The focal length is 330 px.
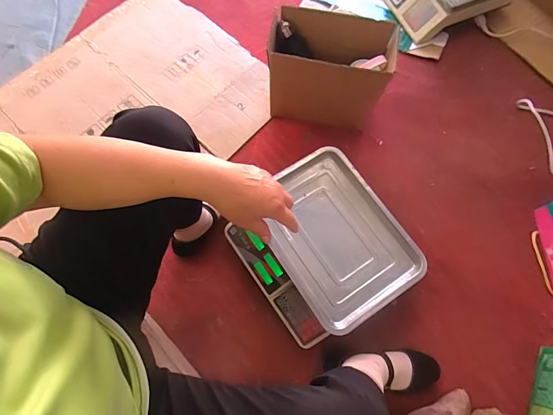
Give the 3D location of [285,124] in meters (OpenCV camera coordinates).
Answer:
(0.024, -0.229, 0.899)

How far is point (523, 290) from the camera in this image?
78.1cm

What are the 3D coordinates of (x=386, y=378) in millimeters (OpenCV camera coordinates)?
(207, 321, 615)

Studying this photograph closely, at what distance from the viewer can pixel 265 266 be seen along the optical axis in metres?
0.731

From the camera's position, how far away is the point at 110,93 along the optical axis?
37.25 inches

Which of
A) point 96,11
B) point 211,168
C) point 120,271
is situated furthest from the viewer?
point 96,11

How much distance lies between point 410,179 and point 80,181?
0.781 meters

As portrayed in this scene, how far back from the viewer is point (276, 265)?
0.713m

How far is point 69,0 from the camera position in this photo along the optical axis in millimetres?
1155

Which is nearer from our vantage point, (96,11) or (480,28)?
(480,28)

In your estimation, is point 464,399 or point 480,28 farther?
point 480,28

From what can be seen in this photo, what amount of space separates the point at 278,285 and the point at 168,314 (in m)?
0.269

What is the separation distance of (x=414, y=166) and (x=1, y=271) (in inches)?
34.67

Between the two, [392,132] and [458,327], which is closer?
[458,327]

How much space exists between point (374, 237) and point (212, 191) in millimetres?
459

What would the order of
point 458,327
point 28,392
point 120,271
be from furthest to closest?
point 458,327 > point 120,271 > point 28,392

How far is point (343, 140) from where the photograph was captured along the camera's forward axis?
0.891 meters

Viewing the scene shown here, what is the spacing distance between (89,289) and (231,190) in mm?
294

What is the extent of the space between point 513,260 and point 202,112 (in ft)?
2.917

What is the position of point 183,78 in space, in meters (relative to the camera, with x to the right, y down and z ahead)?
(-0.280, -0.387, 0.974)

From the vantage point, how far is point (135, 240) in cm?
49.9

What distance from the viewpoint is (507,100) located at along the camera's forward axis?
0.943 meters

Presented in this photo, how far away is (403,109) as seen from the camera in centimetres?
93.0
